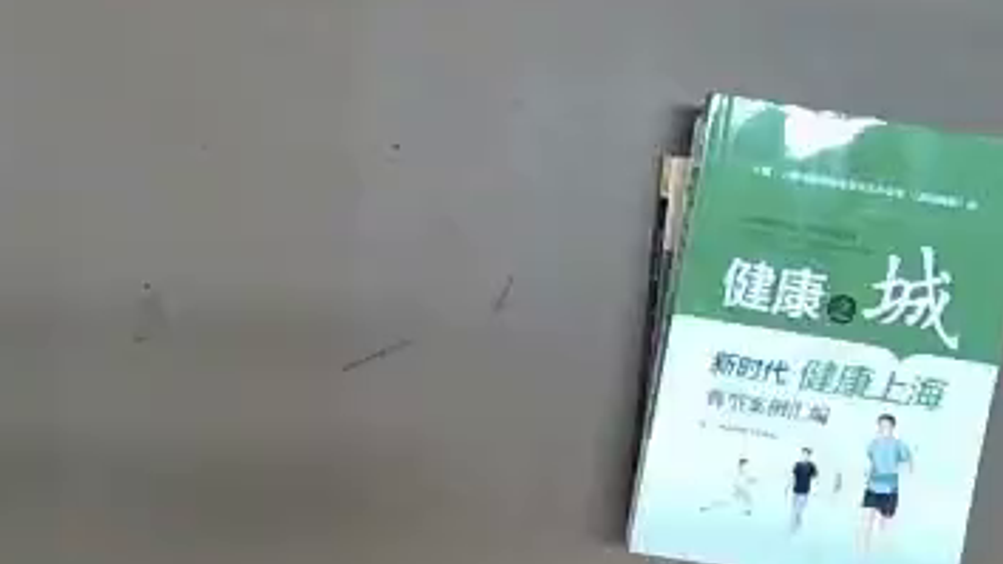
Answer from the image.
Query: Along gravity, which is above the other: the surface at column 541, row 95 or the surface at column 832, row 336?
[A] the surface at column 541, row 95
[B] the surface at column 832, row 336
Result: [B]
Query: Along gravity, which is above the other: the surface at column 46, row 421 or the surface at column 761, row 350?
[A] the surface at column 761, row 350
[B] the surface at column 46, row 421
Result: [A]
